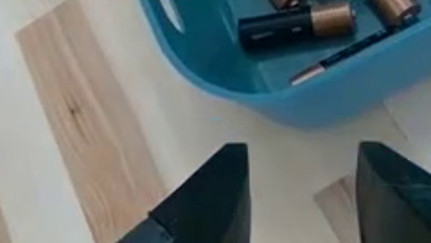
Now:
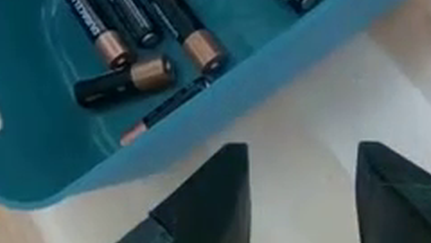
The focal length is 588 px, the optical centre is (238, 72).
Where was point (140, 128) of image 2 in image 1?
[317, 70]
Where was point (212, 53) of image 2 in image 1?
[408, 2]
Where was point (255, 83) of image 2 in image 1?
out of view
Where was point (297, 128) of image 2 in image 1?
out of view
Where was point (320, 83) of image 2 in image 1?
out of view
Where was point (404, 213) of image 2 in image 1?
on the gripper
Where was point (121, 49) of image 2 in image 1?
out of view
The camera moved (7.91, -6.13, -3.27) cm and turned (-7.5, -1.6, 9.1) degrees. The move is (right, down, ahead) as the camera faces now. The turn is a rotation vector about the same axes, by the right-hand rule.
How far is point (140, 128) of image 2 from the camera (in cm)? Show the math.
Match in image 1: (317, 70)
Lens distortion: small
Corrected for the turn = (317, 70) rotated by (7.5, 1.6, -9.1) degrees = (327, -21)
Parallax in x = 327 - 140 = 187 px
Pixels from centre = 327 - 238 = 89 px
Depth = (focal length * move right - pixels from centre * move ahead) / parallax = (588 * 7.91 - 89 * (-3.27)) / 187 = (4651.08 - (-291.03)) / 187 = 4942.11 / 187 = 26.4 cm
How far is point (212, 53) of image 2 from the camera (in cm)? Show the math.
Match in image 1: (408, 2)
Lens distortion: small
Corrected for the turn = (408, 2) rotated by (7.5, 1.6, -9.1) degrees = (411, -107)
Parallax in x = 411 - 212 = 199 px
Pixels from centre = 411 - 238 = 173 px
Depth = (focal length * move right - pixels from centre * move ahead) / parallax = (588 * 7.91 - 173 * (-3.27)) / 199 = (4651.08 - (-565.71)) / 199 = 5216.79 / 199 = 26.2 cm
